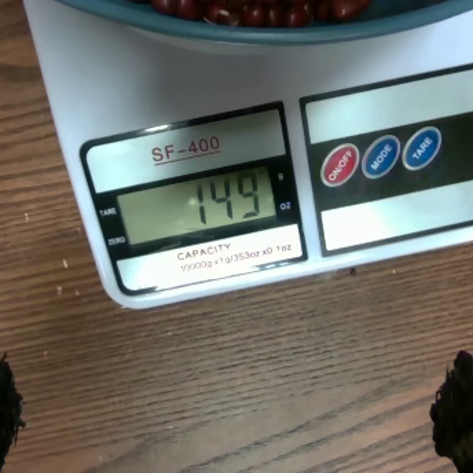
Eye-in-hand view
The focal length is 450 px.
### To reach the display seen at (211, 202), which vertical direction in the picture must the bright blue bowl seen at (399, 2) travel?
Down.

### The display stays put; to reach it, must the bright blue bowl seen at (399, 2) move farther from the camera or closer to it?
Farther.

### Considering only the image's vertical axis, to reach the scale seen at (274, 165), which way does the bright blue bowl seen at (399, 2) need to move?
Down.

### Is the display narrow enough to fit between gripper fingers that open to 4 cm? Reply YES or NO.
YES.

